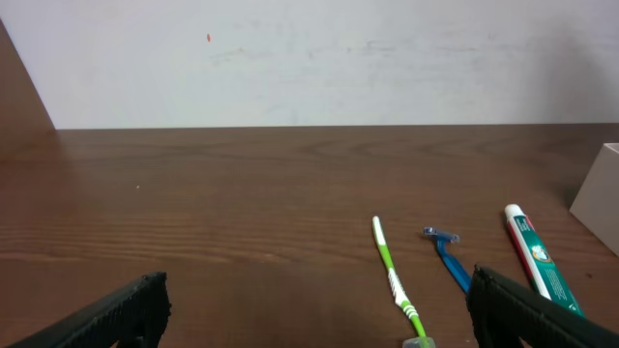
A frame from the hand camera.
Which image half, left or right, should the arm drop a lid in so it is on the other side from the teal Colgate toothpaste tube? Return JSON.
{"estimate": "left"}
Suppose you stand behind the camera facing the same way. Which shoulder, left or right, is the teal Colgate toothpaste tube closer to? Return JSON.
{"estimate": "right"}
